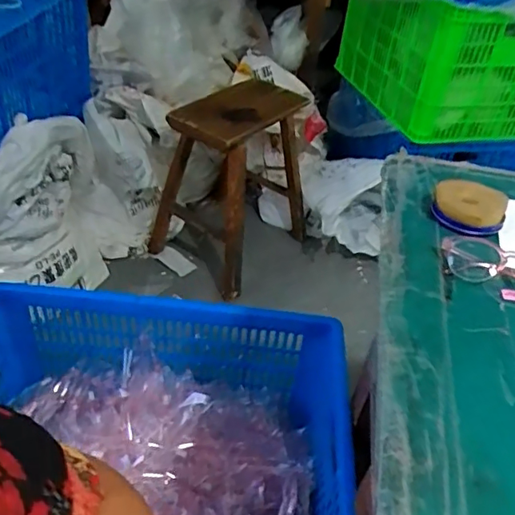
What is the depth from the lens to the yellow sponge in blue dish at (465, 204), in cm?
57.0
